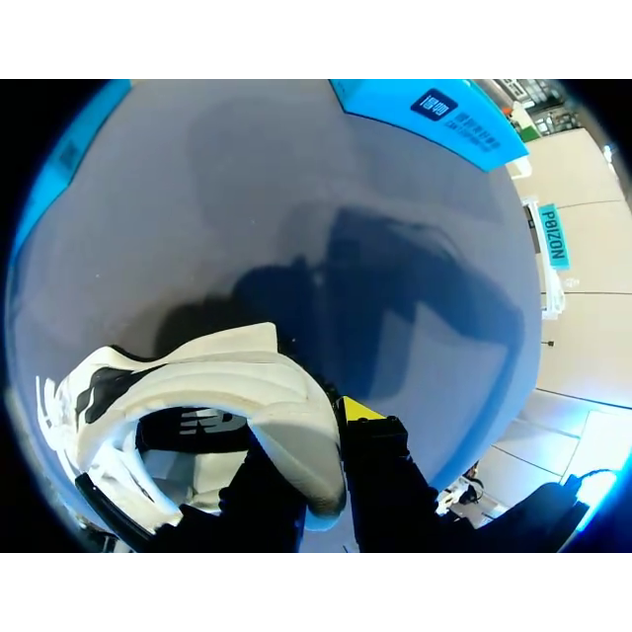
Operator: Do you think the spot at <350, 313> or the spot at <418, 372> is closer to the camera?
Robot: the spot at <350, 313>
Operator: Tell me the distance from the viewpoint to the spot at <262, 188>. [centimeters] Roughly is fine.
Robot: approximately 15 centimetres
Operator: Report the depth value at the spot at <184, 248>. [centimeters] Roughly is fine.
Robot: approximately 13 centimetres
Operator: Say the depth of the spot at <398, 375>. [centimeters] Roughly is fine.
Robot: approximately 20 centimetres
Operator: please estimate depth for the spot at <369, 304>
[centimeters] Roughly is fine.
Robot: approximately 18 centimetres
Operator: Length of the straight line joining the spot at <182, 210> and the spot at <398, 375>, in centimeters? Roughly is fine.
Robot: approximately 25 centimetres
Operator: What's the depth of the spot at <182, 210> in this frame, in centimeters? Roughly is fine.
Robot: approximately 12 centimetres
